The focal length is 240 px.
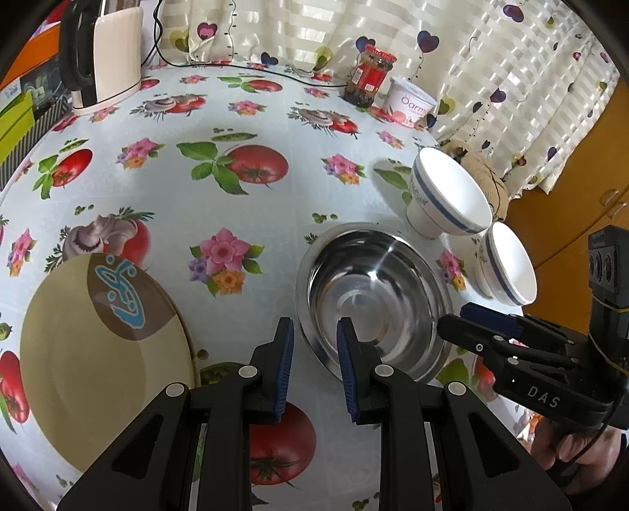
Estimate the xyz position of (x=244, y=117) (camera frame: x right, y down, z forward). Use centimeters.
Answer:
(-9.1, -19.7, 27.3)

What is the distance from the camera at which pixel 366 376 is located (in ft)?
0.242

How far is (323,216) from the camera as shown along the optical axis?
0.739 ft

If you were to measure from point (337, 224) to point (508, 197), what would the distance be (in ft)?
2.949

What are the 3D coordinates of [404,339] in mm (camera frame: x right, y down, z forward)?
(68, 56, 165)

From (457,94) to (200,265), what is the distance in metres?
0.739

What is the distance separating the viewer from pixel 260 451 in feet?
0.392

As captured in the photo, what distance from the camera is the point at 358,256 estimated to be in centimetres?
17.8

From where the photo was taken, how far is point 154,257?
0.157m

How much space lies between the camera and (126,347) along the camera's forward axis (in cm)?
10.4

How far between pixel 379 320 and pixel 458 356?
0.351ft

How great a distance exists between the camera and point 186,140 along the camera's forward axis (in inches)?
8.78

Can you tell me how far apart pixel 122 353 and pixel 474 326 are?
21.9 cm

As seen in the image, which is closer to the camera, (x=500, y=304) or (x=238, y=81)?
(x=500, y=304)

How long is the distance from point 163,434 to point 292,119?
1.178ft

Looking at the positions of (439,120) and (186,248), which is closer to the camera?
(186,248)

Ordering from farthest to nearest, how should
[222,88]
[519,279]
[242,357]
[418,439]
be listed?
1. [222,88]
2. [519,279]
3. [242,357]
4. [418,439]

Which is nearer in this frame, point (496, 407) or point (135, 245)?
point (135, 245)

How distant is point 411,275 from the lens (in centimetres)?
17.6

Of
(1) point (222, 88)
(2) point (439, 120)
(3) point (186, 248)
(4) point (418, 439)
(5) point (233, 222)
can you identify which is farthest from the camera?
(2) point (439, 120)

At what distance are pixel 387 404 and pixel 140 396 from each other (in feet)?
0.422

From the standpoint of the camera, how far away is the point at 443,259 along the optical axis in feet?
0.830

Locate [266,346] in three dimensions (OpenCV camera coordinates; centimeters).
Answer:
(-1.9, 3.4, 9.3)
